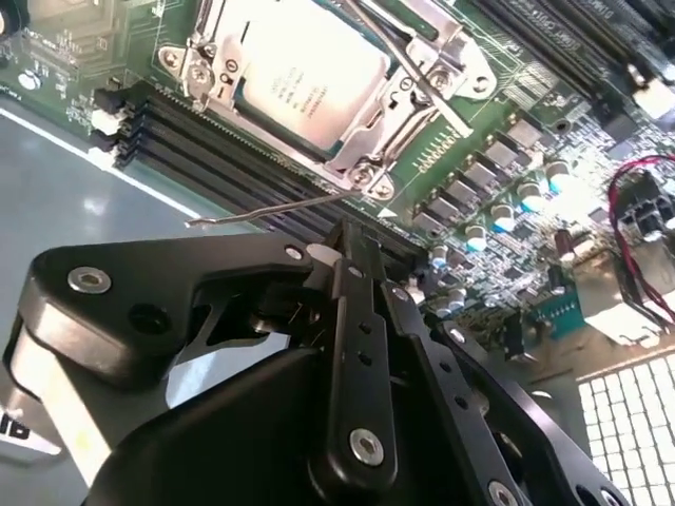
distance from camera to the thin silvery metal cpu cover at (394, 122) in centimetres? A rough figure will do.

14 centimetres

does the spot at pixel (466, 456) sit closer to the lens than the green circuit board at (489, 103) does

Yep

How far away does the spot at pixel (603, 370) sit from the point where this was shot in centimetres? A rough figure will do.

18 centimetres

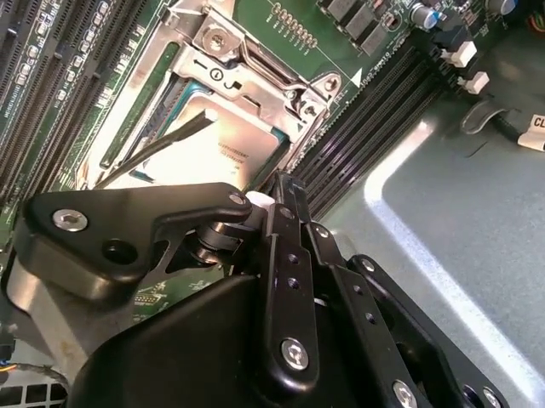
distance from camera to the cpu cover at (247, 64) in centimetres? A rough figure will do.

11 centimetres

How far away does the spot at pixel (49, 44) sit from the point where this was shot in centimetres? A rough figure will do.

9 centimetres

